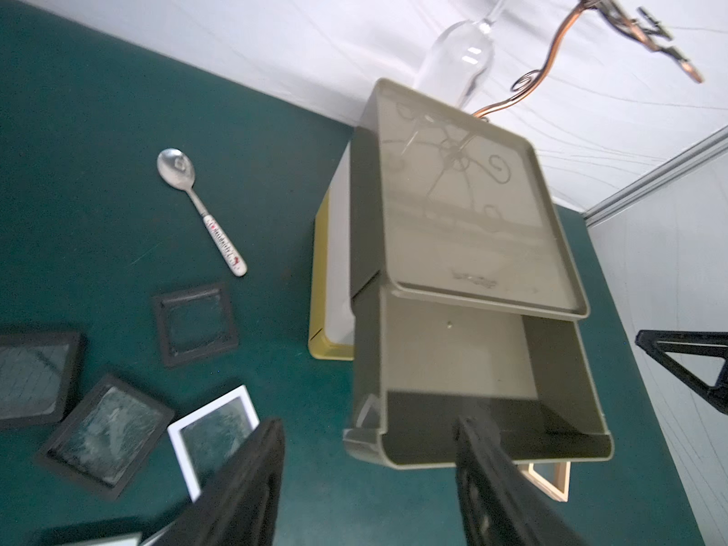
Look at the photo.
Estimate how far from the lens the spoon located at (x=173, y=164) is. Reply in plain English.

The depth of the spoon is 37.3 cm.

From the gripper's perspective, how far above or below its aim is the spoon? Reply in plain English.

In the wrist camera image, the vertical offset of the spoon from the gripper's pointing line is 2.3 cm up.

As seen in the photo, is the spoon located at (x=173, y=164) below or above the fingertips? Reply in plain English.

The spoon located at (x=173, y=164) appears above the fingertips in the photo.

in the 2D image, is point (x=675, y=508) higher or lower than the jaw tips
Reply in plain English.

In the 2D image, point (x=675, y=508) appears lower than the jaw tips.

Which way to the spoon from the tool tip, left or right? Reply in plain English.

For alignment with the spoon, the direction of travel is left.

